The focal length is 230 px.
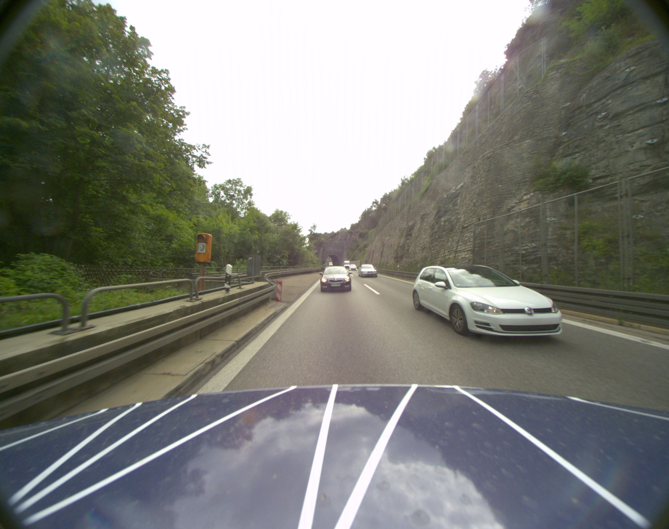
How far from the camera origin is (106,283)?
8.35 m

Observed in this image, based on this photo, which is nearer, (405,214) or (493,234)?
(493,234)

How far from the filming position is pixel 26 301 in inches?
175

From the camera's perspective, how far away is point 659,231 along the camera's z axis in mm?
8759

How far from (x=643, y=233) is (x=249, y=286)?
1483 cm

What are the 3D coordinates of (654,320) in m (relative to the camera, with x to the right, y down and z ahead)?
(6.77, 1.14, 4.99)

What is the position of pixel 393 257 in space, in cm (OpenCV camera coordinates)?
(823, -140, 3373)

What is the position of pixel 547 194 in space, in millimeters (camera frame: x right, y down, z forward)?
(10498, -3615, 11655)

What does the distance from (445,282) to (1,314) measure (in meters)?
10.0

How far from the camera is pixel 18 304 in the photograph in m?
3.95

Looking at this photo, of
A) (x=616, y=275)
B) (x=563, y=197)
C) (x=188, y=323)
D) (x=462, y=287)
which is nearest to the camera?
(x=188, y=323)

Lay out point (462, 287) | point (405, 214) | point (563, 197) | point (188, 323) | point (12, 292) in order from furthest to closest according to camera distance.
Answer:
point (405, 214)
point (563, 197)
point (462, 287)
point (12, 292)
point (188, 323)

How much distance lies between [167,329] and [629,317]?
9.45m

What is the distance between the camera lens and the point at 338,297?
11880mm

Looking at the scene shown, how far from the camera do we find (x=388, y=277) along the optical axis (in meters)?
25.6

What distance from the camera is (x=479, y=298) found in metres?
5.99

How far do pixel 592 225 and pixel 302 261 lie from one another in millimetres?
39832

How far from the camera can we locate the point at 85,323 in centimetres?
425

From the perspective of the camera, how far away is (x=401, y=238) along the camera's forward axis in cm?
3189

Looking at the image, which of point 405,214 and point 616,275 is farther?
point 405,214

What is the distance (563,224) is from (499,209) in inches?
122

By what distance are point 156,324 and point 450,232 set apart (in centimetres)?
1862
